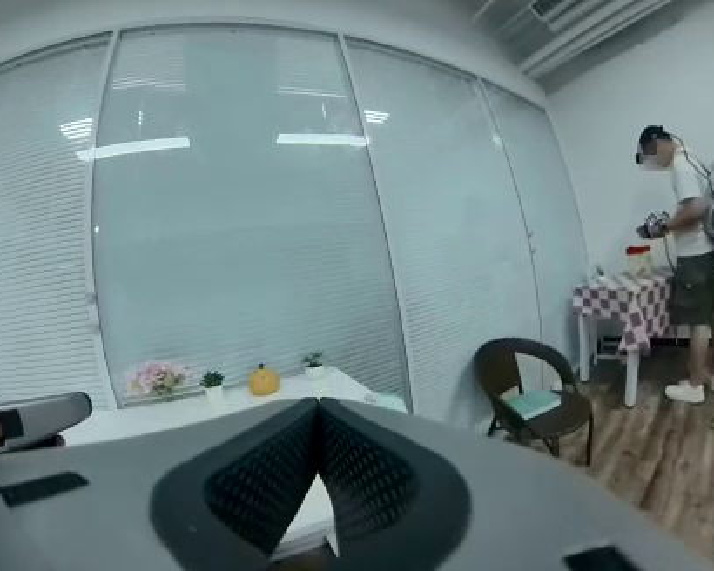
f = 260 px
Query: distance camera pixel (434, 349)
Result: Close to 1148 millimetres.
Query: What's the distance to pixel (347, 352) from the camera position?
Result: 980 millimetres or so.
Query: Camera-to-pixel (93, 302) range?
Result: 582 millimetres, roughly.
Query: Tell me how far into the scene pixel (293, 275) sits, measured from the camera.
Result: Its depth is about 906 millimetres.
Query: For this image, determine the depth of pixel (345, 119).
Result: I'd say 1036 millimetres.
